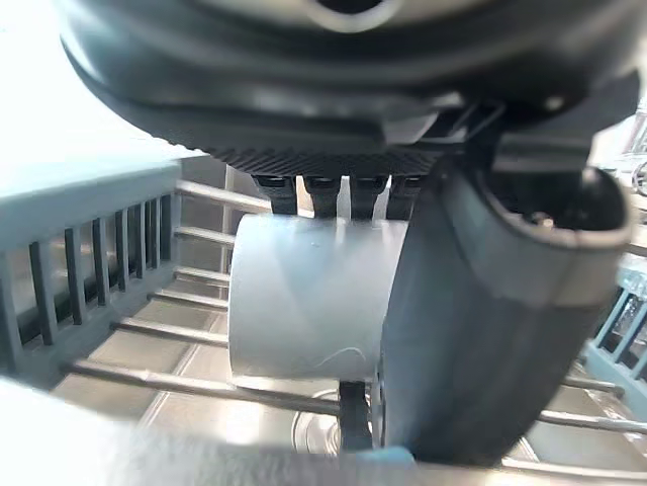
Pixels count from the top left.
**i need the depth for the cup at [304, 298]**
96 mm.

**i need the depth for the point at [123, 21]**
38 mm.

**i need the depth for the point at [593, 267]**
43 mm.

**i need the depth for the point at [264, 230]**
103 mm.

